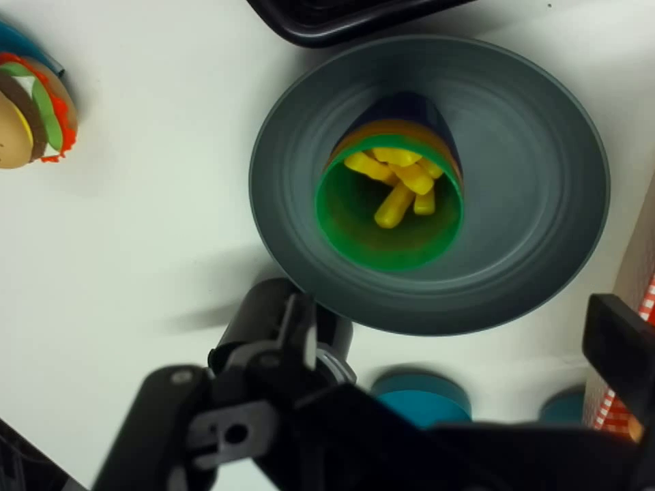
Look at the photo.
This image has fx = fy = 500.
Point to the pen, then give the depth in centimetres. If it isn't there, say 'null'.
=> null
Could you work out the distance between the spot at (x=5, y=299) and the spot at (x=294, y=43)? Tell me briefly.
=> Estimated: 47.2 centimetres.
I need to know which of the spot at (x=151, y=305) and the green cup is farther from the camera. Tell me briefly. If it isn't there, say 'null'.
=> My answer is the spot at (x=151, y=305).
